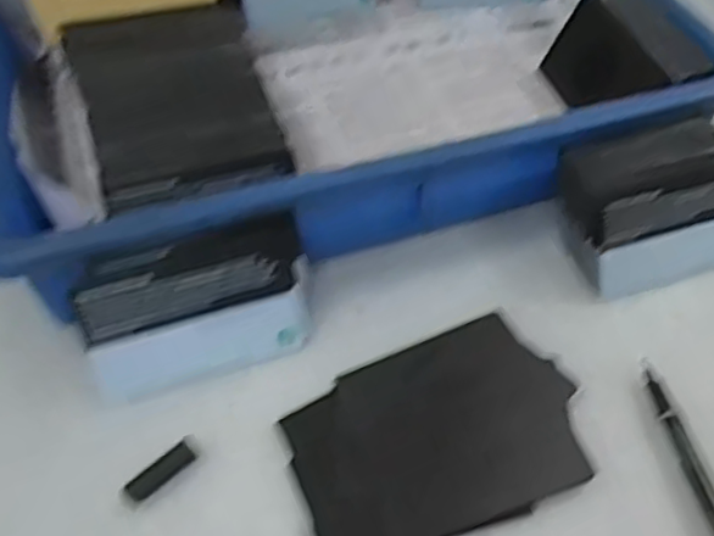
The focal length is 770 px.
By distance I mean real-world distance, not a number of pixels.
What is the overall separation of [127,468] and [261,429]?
5.4 cm

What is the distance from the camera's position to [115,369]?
0.332 meters

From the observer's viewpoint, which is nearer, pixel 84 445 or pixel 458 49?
pixel 84 445

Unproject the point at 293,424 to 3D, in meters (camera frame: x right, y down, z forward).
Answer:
(-0.026, 0.065, 0.325)

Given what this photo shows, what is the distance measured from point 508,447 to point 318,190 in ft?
0.451

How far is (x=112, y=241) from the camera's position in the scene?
0.329 m

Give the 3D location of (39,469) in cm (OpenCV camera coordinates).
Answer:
(-12.5, 8.1, 32.3)

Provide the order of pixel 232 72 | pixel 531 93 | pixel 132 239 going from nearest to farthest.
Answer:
pixel 132 239
pixel 232 72
pixel 531 93

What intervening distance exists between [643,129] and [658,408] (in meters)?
0.139

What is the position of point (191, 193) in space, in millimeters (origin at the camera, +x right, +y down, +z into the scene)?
(-71, -32, 351)

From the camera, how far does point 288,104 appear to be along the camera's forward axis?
0.463m

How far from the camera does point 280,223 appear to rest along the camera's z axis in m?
0.344

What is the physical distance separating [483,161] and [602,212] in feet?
0.198

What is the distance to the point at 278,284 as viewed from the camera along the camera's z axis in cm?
34.7

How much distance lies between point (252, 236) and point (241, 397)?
0.069 m

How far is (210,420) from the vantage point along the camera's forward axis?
330 mm

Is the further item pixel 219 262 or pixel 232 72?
pixel 232 72

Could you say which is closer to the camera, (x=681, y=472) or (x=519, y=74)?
(x=681, y=472)

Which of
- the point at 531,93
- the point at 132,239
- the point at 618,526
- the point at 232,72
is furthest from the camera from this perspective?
the point at 531,93

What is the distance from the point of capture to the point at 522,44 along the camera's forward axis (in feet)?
1.608

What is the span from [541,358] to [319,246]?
0.119 m

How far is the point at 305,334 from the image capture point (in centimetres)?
35.5

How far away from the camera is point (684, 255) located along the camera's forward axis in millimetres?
370
